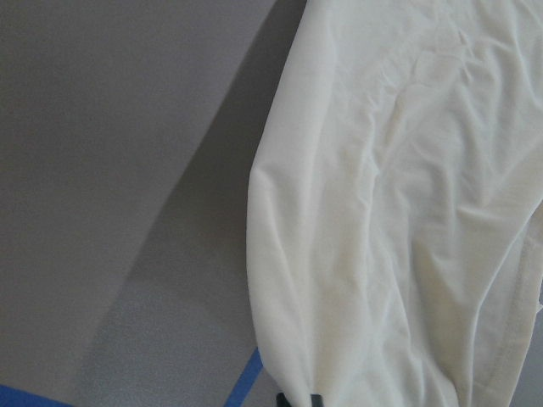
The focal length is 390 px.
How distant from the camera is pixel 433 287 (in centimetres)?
26.7

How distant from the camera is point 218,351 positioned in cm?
22.0

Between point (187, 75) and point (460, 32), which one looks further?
point (460, 32)

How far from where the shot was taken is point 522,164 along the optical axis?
0.952 ft

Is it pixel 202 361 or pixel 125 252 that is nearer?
pixel 125 252

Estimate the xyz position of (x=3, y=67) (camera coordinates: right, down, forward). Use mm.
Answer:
(-113, -58, 165)

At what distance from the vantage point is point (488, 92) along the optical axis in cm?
27.0

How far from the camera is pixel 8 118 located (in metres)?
0.168

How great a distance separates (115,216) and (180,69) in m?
0.079

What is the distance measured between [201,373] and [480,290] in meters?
0.199

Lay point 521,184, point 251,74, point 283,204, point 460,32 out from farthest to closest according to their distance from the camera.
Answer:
point 521,184
point 460,32
point 251,74
point 283,204

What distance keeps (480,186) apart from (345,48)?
0.139 m

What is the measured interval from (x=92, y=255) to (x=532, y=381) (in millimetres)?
377

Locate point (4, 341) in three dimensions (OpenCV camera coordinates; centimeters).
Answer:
(-12.0, 6.1, 17.6)

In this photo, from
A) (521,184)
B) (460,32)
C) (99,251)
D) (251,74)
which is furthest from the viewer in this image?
(521,184)

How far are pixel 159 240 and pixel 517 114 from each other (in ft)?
0.864

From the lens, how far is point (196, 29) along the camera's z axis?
0.197 metres

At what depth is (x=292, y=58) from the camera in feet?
0.662

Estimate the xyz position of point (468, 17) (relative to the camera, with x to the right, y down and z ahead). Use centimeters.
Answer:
(13.0, -12.5, 26.0)

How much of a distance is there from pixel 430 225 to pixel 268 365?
0.550ft

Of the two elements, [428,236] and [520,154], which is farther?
[520,154]

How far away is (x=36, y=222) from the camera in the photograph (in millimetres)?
176

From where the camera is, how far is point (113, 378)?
0.648ft
